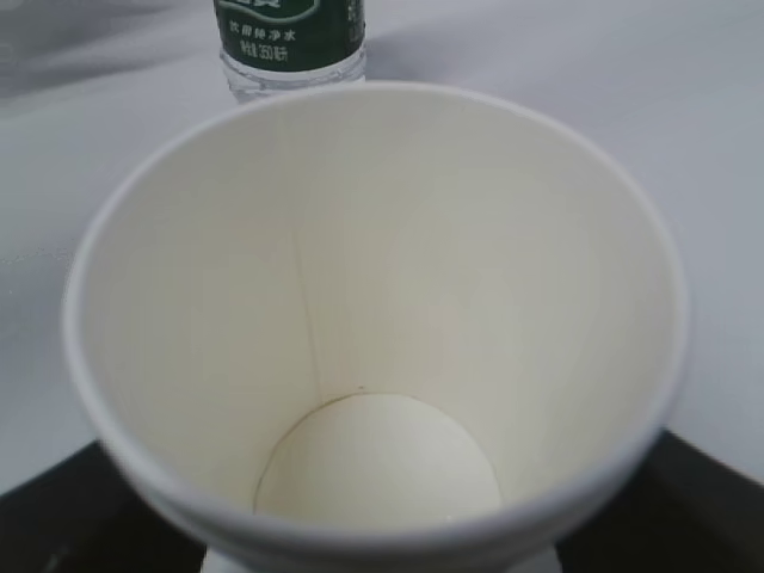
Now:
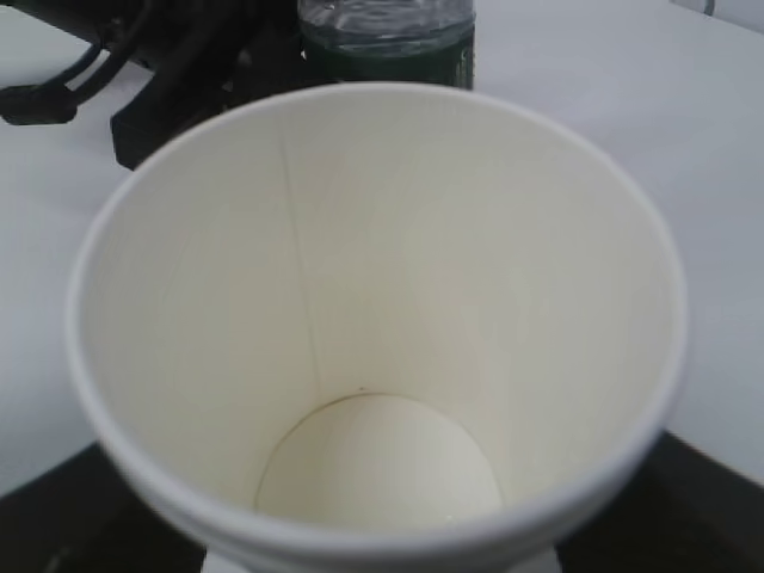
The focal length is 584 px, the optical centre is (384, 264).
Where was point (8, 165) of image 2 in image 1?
out of view
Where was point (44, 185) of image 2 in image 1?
out of view
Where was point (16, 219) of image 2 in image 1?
out of view
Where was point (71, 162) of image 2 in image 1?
out of view
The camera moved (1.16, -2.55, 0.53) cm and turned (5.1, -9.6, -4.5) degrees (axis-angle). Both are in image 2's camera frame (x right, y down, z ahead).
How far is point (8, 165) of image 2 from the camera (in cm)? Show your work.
Match in image 1: out of view, so can't triangulate
Estimated depth ≈ 35.1 cm
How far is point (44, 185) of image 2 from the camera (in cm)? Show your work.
Match in image 1: out of view, so can't triangulate
Estimated depth ≈ 32.9 cm
